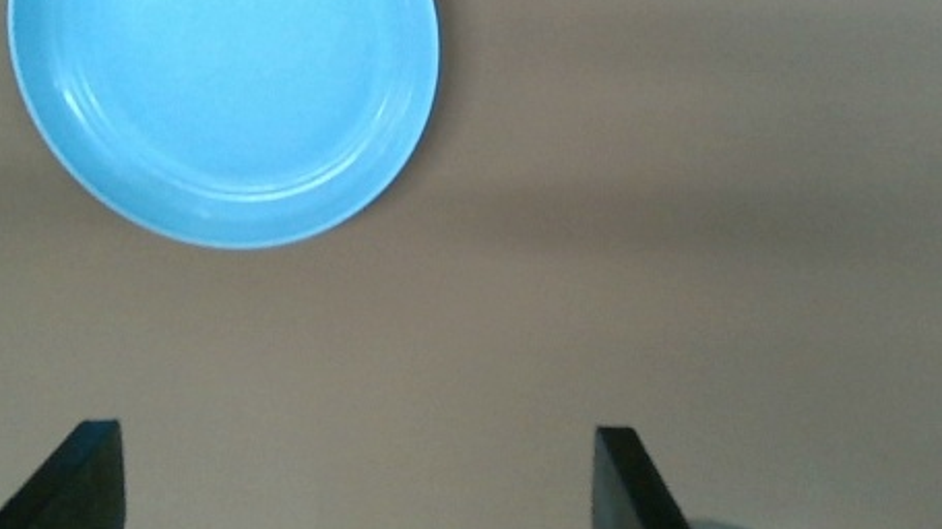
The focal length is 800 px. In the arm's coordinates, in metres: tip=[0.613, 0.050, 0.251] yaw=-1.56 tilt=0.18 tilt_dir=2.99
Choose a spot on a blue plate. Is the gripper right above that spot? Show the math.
Blue plate: at (224, 34)
Spot straight below the gripper: (404, 138)
Gap right in the picture ≈ -0.086 m
Gap up in the picture ≈ 0.050 m
Picture right, in the arm's axes = (cos(yaw), sin(yaw)) = (cos(-1.56), sin(-1.56)) = (0.011, -1.000)
Picture up, in the arm's axes = (-sin(yaw), cos(yaw)) = (1.000, 0.011)
Move = gap right * picture right + gap up * picture up = -0.086 * (0.011, -1.000) + 0.050 * (1.000, 0.011) = (0.049, 0.087) m
Target = tip + move = (0.613, 0.050) + (0.049, 0.087) = (0.662, 0.137) m
Distance to move = sqrt(0.049^2 + 0.087^2) = 0.100 m
Lined up (within 0.02 m)? 0.100 >= 0.02, so no
